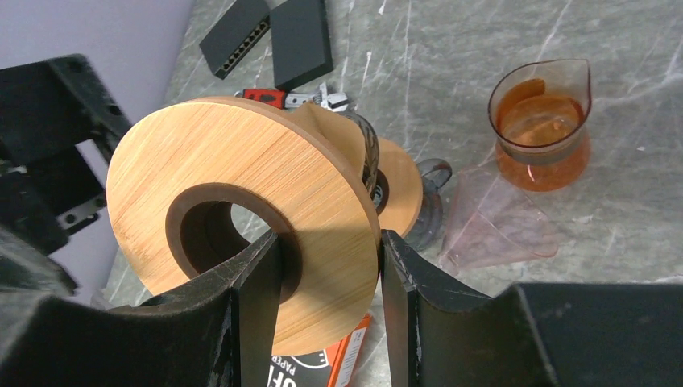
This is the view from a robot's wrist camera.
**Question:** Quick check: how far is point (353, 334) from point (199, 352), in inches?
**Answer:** Just about 14.4 in.

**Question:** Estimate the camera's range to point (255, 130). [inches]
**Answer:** Around 4.6 in.

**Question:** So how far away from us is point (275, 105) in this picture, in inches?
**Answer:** About 22.6 in from the camera.

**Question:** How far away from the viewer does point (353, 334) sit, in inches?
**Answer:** Looks like 15.7 in.

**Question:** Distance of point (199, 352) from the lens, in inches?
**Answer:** Roughly 2.4 in from the viewpoint.

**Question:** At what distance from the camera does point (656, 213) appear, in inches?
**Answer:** I'd say 12.6 in.

